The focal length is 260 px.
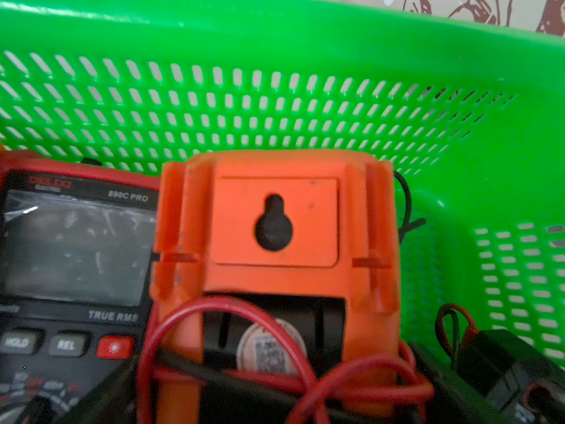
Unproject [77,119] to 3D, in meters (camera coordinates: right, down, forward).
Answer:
(-0.094, -0.040, 0.117)

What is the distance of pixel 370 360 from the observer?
0.068m

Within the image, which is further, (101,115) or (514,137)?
(514,137)

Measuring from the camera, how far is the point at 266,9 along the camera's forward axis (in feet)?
0.283

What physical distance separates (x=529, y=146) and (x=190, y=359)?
189 millimetres

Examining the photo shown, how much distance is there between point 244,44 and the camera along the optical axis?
93mm

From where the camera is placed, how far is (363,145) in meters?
0.150

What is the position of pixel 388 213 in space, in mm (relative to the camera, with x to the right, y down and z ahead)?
(31, 0, 76)

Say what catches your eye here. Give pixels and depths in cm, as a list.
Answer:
- red multimeter [51, 247]: 9.9 cm

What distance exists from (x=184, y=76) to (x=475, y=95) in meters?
0.135

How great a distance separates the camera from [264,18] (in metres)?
0.087

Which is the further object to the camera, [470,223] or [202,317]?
[470,223]

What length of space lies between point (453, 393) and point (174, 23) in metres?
0.135

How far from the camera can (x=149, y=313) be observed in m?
0.097

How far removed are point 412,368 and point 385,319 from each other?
1.6 cm

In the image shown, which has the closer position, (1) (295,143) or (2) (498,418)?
(2) (498,418)

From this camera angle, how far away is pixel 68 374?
3.59 inches

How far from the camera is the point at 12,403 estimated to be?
87 mm
